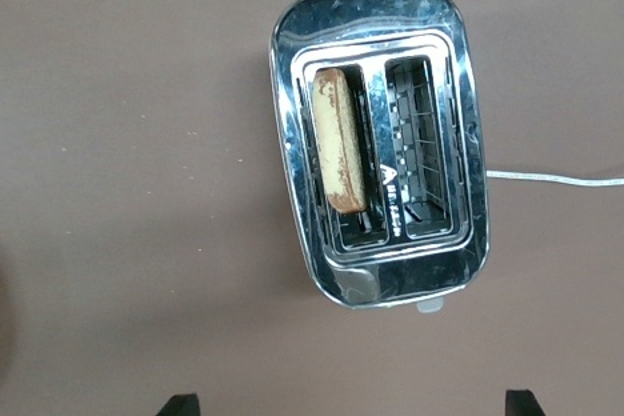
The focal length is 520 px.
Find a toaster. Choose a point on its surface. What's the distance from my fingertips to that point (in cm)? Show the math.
Where the fingertips would meet: at (354, 400), depth ≈ 16.4 cm
Toaster: at (378, 116), depth ≈ 39.5 cm
Forward = object depth - fingertip depth = 39.5 - 16.4 = 23.1 cm
Right of the fingertips ≈ 0.3 cm
Down from the fingertips ≈ -13.3 cm
Straight-line distance = sqrt(forward^2 + right^2 + down^2) = sqrt(23.1^2 + 0.3^2 + (-13.3)^2) = 26.7 cm
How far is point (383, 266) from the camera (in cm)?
41.1
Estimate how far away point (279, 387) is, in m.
0.61
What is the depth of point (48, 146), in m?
0.53
